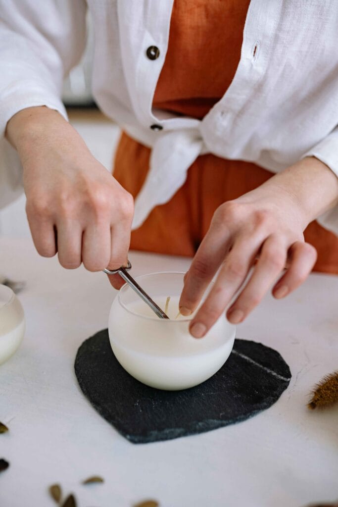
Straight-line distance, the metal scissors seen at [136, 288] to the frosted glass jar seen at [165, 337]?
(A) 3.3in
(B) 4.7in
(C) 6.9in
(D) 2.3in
D

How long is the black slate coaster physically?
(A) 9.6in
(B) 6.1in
B

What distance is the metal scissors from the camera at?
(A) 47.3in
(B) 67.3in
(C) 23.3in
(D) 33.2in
C

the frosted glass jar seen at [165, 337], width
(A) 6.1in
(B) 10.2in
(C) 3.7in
C

